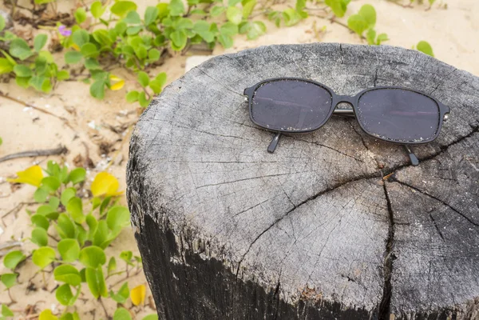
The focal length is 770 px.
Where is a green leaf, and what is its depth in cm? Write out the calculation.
Pixel: (96, 282)
Opposite edges: (89, 267), (101, 296)
Size in pixels = sqrt((101 - 89)^2 + (296 - 267)^2) = 31 px
Actual size: about 2.8 cm
Depth = focal length * actual size / size in pixels = 770 * 2.8 / 31 = 69.5 cm
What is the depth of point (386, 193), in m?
0.487
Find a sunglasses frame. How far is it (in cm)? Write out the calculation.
Pixel: (350, 102)
Opposite edges: (243, 94), (446, 118)
Size in pixels = sqrt((446 - 243)^2 + (118 - 94)^2) = 204 px
Actual size: about 14.0 cm
Depth = focal length * actual size / size in pixels = 770 * 14.0 / 204 = 52.8 cm
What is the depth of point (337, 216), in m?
0.474
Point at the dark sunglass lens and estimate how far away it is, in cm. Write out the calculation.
Pixel: (398, 115)
Opposite edges: (358, 107), (438, 122)
Size in pixels = sqrt((438 - 358)^2 + (122 - 107)^2) = 81 px
Actual size: about 5.6 cm
Depth = focal length * actual size / size in pixels = 770 * 5.6 / 81 = 53.2 cm
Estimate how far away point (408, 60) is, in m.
0.582
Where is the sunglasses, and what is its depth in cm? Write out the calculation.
Pixel: (366, 110)
Opposite edges: (245, 98), (446, 119)
Size in pixels = sqrt((446 - 245)^2 + (119 - 98)^2) = 202 px
Actual size: about 13.9 cm
Depth = focal length * actual size / size in pixels = 770 * 13.9 / 202 = 53.0 cm
